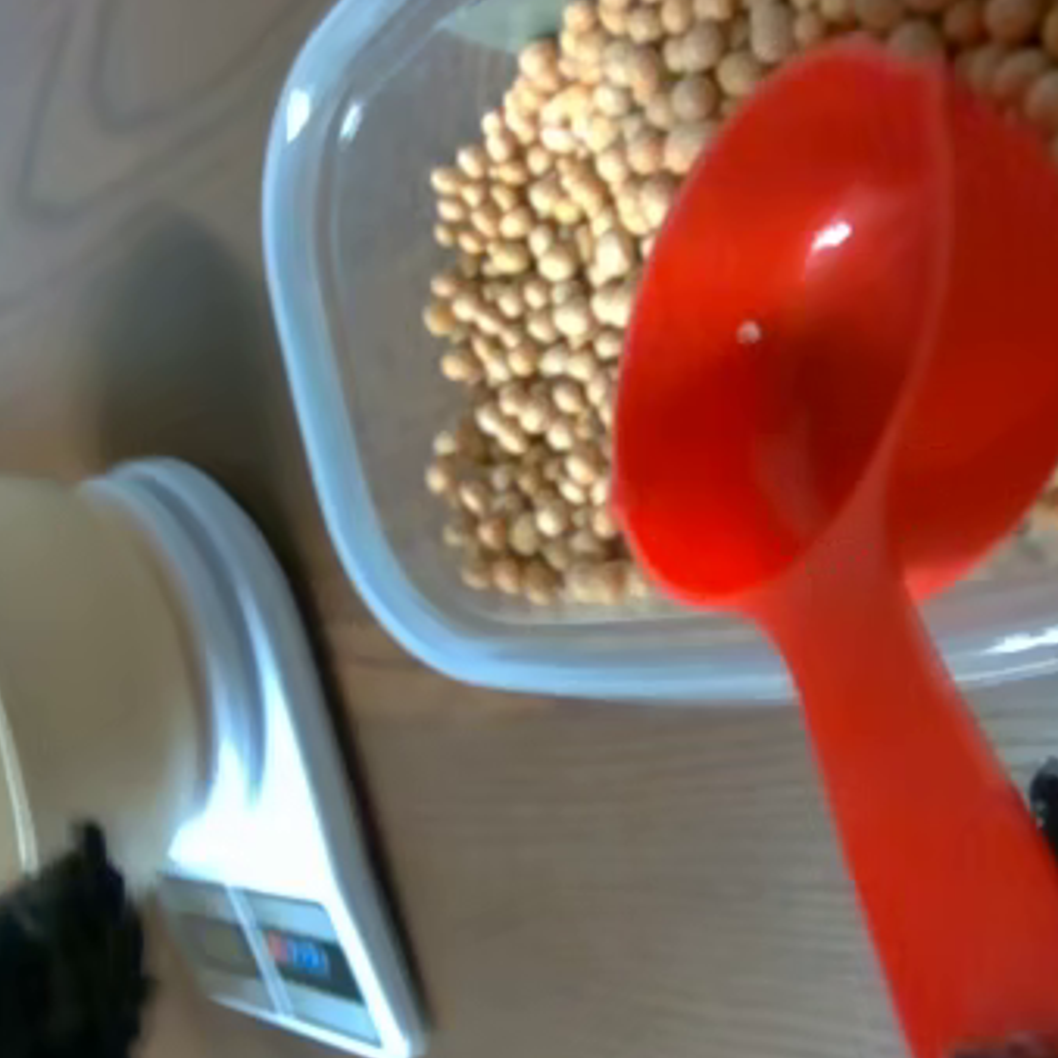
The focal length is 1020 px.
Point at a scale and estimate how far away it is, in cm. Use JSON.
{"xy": [266, 897], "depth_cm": 36.2}
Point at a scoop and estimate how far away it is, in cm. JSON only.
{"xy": [816, 232], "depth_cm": 12.8}
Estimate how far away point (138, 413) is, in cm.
40.0
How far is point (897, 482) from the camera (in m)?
0.097
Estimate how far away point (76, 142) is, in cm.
39.1
